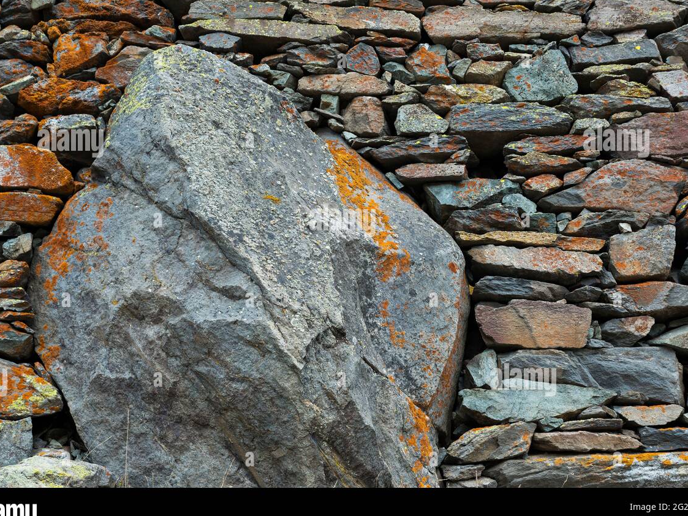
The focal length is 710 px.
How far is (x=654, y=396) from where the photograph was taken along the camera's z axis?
5002mm

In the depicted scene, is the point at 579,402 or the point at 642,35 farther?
the point at 642,35

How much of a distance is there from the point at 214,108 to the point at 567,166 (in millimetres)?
2826

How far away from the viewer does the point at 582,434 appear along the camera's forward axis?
4.82 meters

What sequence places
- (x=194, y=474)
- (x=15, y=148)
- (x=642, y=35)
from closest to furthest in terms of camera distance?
1. (x=194, y=474)
2. (x=15, y=148)
3. (x=642, y=35)

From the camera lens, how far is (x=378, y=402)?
4524mm

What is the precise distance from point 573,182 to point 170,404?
138 inches

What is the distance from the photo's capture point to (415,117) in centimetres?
580

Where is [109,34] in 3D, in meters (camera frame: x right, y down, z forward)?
(-1.96, -1.87, 5.90)

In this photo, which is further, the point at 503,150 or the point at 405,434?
the point at 503,150

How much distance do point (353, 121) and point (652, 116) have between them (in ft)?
8.08

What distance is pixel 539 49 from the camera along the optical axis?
6145mm

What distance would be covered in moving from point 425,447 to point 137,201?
2.47 m

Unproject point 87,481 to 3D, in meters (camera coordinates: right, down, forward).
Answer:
(-1.31, 1.14, 3.63)

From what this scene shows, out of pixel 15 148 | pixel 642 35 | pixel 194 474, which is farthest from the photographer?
pixel 642 35

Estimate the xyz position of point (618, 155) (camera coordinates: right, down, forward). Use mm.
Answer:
(2230, -834, 5760)

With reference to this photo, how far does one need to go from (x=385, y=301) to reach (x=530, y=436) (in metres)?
1.34

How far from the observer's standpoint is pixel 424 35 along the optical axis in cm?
630

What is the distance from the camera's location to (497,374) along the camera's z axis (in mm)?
5009

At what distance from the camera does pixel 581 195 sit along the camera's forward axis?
5580 mm

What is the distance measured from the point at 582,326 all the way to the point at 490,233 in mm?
961

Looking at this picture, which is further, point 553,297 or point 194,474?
point 553,297

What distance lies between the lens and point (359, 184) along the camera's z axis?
5373 mm
